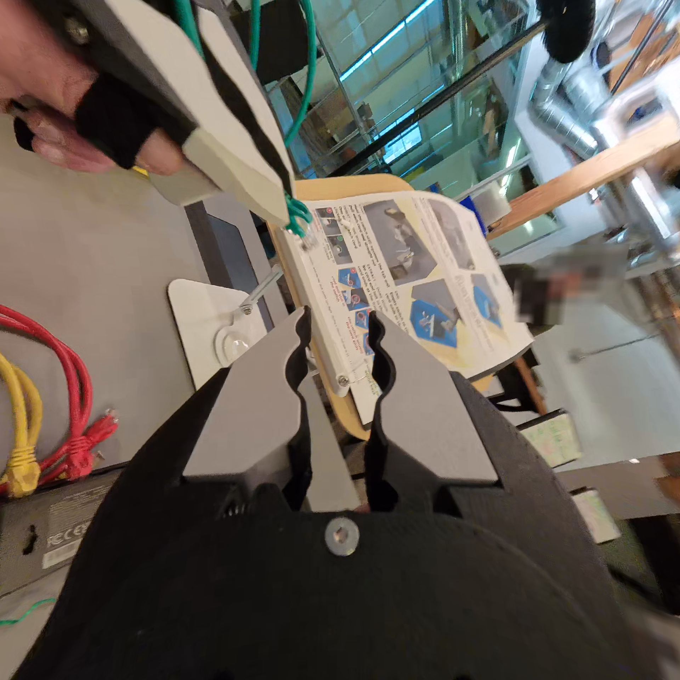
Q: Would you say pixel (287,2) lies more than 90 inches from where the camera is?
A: No.
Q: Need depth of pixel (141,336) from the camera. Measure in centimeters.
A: I'd say 31.8 centimeters.
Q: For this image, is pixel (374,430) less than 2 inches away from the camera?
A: No.
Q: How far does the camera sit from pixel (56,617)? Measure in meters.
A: It's 0.043 meters away.
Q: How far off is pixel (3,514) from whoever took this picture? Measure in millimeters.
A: Its depth is about 170 millimeters.
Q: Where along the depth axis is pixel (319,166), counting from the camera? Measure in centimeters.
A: The depth is 414.7 centimeters.
